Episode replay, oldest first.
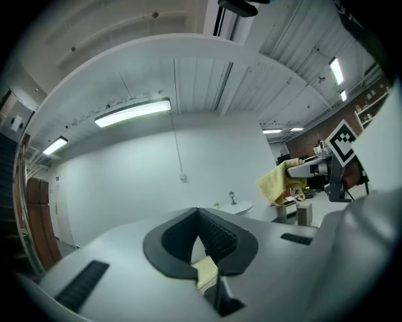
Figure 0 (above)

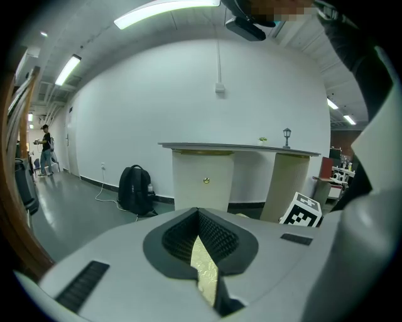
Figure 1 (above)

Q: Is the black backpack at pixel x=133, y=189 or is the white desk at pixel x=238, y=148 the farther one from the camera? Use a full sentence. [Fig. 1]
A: For the black backpack at pixel x=133, y=189 versus the white desk at pixel x=238, y=148, the deeper object is the black backpack.
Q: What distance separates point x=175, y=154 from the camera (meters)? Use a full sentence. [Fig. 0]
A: The distance between the lens and point x=175, y=154 is 1.56 m.
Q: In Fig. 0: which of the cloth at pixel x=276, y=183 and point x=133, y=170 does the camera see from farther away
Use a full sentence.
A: Comparing point x=133, y=170 and the cloth at pixel x=276, y=183, the more distant object is point x=133, y=170.
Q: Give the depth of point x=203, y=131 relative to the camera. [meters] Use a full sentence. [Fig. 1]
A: Point x=203, y=131 has a depth from the camera of 0.94 m.
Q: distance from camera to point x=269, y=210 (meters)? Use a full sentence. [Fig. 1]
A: The scene depth at point x=269, y=210 is 0.68 m.
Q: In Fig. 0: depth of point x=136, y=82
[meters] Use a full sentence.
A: Looking through the camera, point x=136, y=82 is about 0.96 m away.
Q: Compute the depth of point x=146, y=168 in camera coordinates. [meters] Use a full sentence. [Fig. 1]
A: The range from the camera to point x=146, y=168 is 1.06 m.
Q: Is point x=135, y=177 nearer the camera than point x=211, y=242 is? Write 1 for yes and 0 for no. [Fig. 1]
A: 0
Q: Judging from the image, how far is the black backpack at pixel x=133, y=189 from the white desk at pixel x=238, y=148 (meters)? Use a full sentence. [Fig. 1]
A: The segment joining the black backpack at pixel x=133, y=189 and the white desk at pixel x=238, y=148 has a length of 1.05 m.
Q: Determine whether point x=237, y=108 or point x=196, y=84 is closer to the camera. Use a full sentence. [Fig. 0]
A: The nearer to the camera, of point x=237, y=108 and point x=196, y=84, is point x=196, y=84.
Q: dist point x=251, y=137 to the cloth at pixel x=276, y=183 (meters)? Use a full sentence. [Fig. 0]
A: The distance separating point x=251, y=137 and the cloth at pixel x=276, y=183 is roughly 1.92 m.
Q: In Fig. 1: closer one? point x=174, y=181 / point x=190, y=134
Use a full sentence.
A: Of point x=174, y=181 and point x=190, y=134, the lower depth value goes to point x=174, y=181.
